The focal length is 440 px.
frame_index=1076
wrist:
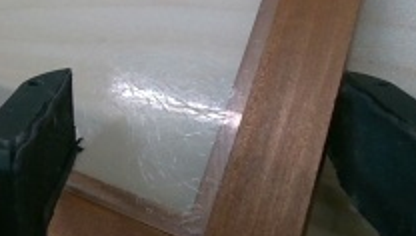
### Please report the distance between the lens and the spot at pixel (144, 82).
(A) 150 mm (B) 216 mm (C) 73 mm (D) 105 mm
A

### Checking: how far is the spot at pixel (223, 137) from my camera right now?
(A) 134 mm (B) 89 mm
A

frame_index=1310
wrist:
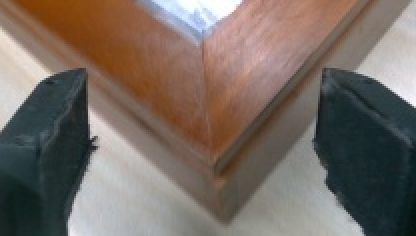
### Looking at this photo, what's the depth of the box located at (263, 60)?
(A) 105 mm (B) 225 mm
A

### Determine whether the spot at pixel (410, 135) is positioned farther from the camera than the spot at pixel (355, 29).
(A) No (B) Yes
A

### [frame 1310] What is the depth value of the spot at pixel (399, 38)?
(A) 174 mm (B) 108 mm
A

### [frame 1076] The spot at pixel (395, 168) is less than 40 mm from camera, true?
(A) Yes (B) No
B

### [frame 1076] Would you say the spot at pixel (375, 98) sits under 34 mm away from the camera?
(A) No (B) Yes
A

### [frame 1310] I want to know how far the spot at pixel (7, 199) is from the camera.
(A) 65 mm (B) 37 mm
A

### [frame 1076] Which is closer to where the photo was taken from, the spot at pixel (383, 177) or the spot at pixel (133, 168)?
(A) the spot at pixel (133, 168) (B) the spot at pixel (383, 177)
B

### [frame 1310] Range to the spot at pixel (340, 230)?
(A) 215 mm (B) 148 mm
B

